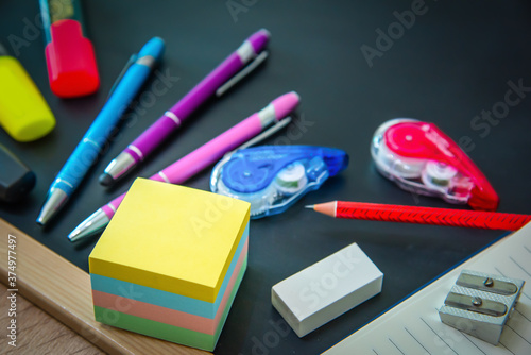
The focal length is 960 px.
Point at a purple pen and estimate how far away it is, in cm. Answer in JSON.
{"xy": [185, 107], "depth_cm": 49.7}
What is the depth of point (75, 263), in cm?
44.1
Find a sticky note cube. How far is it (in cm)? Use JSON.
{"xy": [170, 264], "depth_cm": 39.6}
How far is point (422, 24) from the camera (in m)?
0.556
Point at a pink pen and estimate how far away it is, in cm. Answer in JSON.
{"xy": [198, 157], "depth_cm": 47.5}
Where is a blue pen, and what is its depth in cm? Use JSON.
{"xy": [101, 129], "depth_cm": 48.6}
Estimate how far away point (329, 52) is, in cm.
53.9
